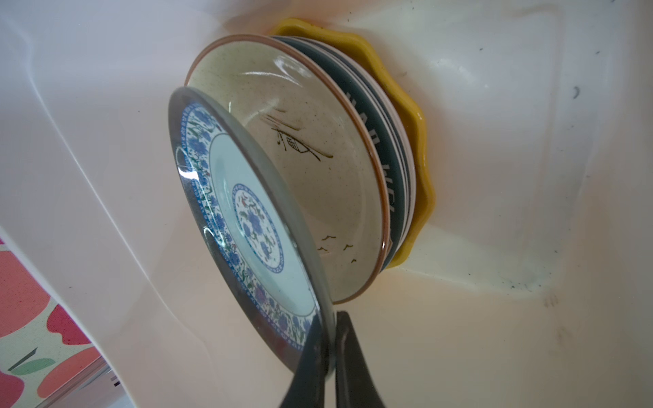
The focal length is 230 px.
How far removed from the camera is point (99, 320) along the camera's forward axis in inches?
6.83

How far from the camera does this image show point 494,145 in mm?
131

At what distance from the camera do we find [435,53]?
12.7 cm

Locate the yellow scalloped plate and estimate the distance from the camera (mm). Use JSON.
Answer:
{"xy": [420, 142], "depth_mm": 145}

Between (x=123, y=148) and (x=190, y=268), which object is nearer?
(x=123, y=148)

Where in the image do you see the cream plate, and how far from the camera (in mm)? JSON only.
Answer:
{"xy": [317, 159], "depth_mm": 147}

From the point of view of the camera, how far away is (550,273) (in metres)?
0.143

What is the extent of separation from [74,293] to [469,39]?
0.295m

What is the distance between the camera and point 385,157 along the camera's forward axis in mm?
126

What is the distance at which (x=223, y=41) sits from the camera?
0.129m

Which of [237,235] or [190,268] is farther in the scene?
[190,268]

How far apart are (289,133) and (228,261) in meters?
0.104

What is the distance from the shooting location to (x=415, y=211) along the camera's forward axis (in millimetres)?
167

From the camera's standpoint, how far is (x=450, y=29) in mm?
119

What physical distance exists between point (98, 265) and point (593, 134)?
12.48 inches

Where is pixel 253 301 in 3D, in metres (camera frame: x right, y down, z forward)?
(-0.054, 0.072, 0.170)

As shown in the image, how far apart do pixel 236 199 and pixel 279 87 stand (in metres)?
0.067

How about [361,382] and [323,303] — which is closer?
[361,382]

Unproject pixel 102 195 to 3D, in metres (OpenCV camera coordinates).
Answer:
(-0.169, -0.002, 0.172)

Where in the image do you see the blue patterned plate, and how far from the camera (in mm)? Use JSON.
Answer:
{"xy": [243, 219], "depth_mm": 146}
